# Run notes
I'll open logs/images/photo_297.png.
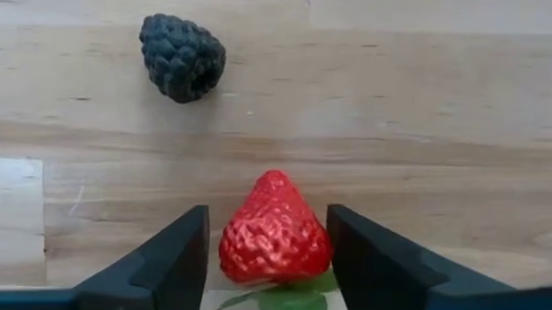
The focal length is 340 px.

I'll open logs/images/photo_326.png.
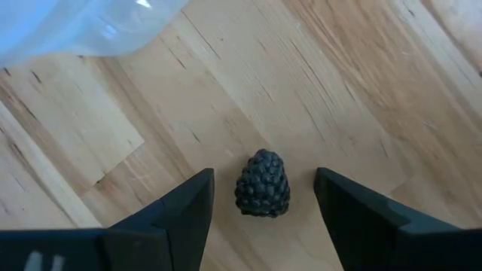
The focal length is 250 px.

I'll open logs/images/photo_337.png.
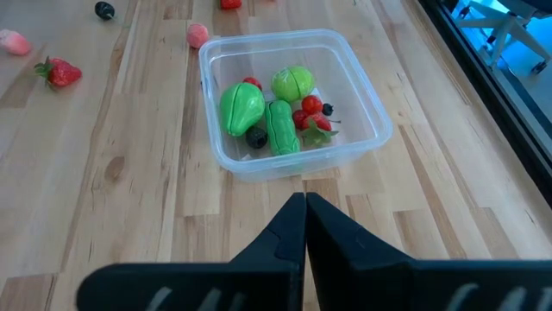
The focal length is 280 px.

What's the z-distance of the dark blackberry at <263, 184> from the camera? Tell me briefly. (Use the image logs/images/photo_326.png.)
The z-distance from the camera to the dark blackberry at <263, 184> is 3.7 in.
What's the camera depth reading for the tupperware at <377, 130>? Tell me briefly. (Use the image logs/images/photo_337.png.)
From where the picture was taken, the tupperware at <377, 130> is about 10.9 in away.
